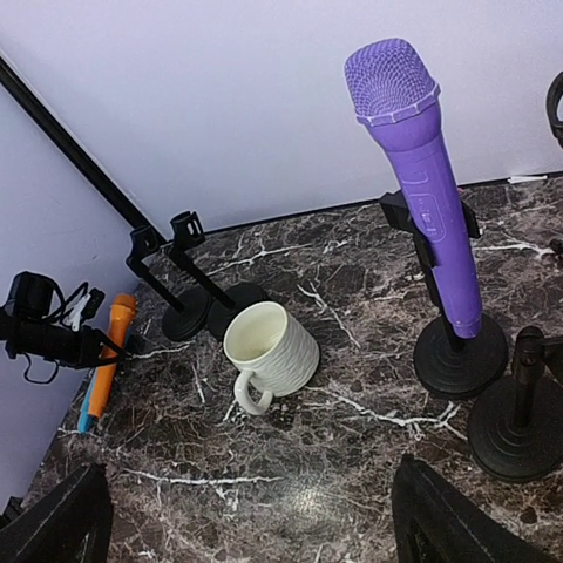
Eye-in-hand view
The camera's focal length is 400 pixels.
Query: To switch this shot from landscape to portrait, suppose you rotate it a quarter turn to the left, counterclockwise. Would the microphone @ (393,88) then sit below or above the cream mug?
Result: above
Query: Suppose someone at the camera is told the microphone is leftward of the cream mug. Were they told the truth?
Result: no
Query: With one ping from a sonar on the camera, would it pick up the echo off the microphone before the one off the cream mug?
Result: yes
Query: Suppose the cream mug were placed in the microphone's spot. Would it appear smaller in the camera image than it does now?
Result: no
Query: If a scanner read this picture from top to bottom, which of the cream mug or the microphone would get scanned first?
Result: the microphone
